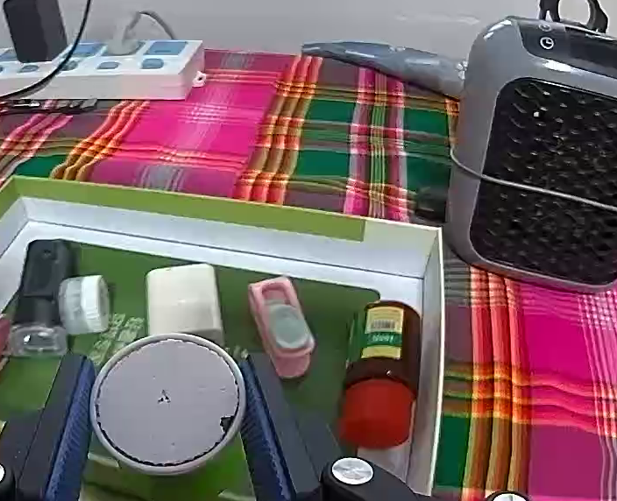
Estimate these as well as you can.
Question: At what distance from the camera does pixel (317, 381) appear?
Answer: Looks like 23.2 cm.

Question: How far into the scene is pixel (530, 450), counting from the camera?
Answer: About 21.1 cm.

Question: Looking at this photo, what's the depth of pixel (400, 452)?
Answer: 20.8 cm, roughly.

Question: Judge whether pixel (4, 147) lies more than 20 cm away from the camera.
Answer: yep

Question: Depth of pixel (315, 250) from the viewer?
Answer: Close to 27.5 cm.

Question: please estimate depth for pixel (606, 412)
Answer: 22.4 cm or so.

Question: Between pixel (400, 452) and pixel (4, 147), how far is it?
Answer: My estimate is 35.7 cm.

